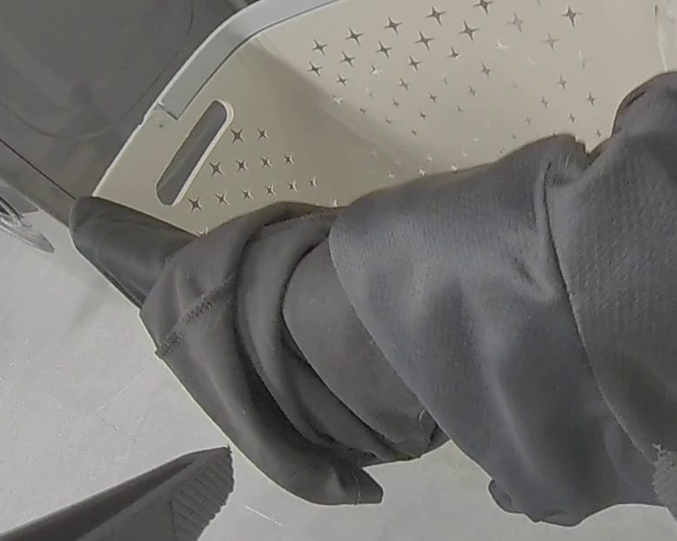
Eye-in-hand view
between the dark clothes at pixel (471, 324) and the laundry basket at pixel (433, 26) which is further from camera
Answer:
The laundry basket is further.
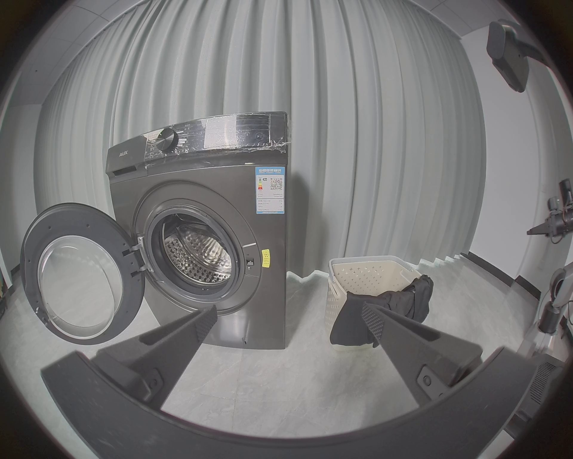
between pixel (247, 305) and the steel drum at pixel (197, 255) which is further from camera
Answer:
The steel drum at pixel (197, 255) is further.
